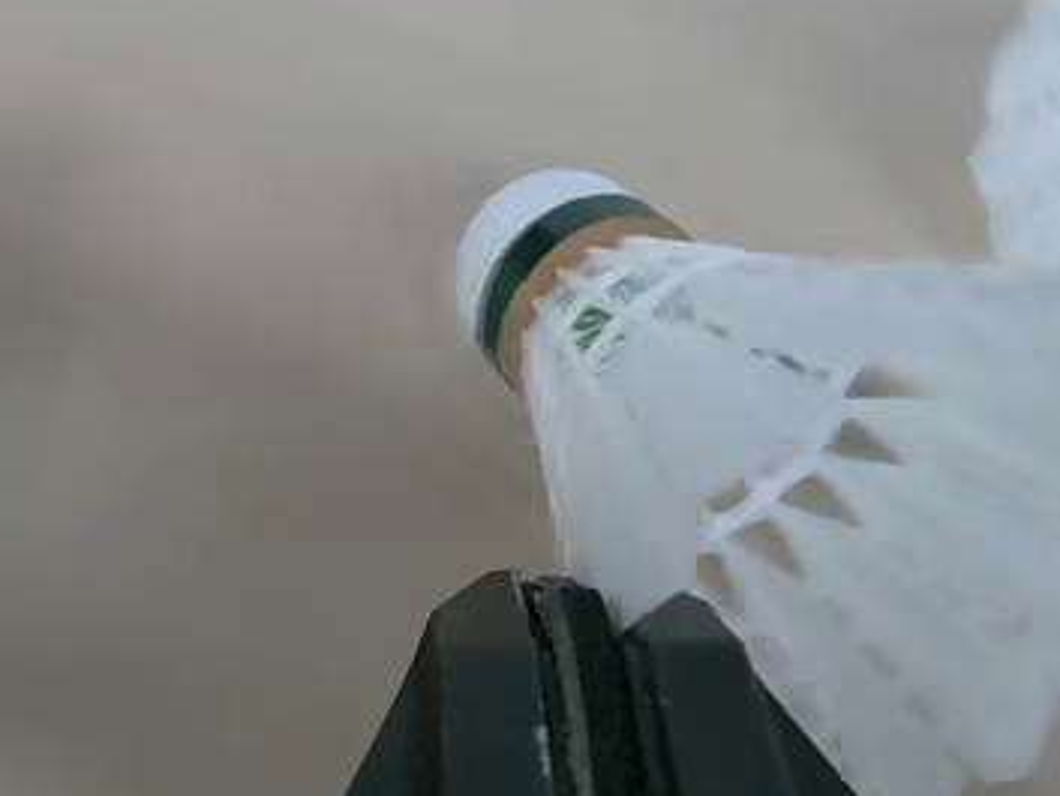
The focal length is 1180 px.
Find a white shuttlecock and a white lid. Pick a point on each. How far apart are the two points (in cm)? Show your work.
White shuttlecock: pixel (926, 476), depth ≈ 11.5 cm
White lid: pixel (554, 190), depth ≈ 14.8 cm
Difference in the image plane ≈ 5.0 cm
Depth difference = 14.8 - 11.5 = 3.3 cm
Total distance = sqrt(difference in the image plane^2 + depth difference^2) = sqrt(5.0^2 + 3.3^2) = 6.0 cm
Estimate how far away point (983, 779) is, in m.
0.110
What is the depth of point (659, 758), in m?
0.066
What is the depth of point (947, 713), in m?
0.106
